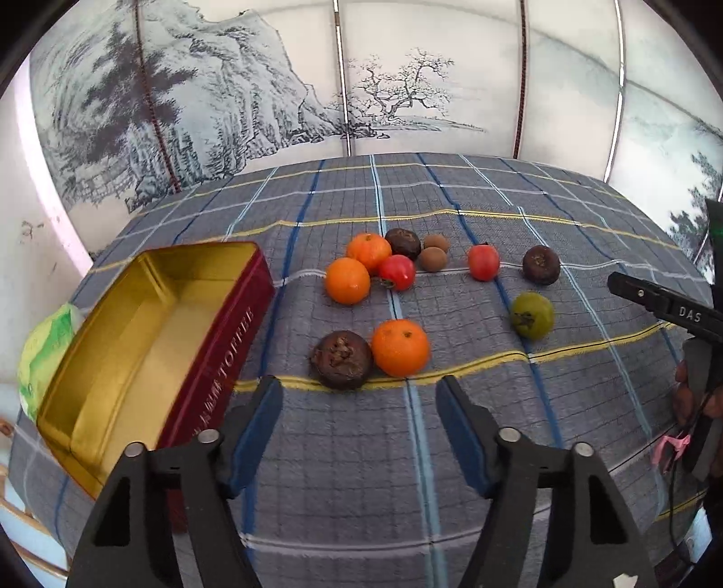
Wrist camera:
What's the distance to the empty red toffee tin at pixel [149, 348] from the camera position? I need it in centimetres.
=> Its depth is about 21.0 cm.
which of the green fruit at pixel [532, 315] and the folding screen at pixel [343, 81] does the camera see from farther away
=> It's the folding screen.
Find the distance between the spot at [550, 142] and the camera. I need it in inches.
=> Estimated at 23.5 in.
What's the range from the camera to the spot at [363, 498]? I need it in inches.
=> The camera is 5.0 in from the spot at [363, 498].
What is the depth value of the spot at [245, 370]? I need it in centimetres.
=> Close to 19.2 cm.
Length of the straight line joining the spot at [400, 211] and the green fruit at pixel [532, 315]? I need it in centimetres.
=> Close to 22.6 cm.
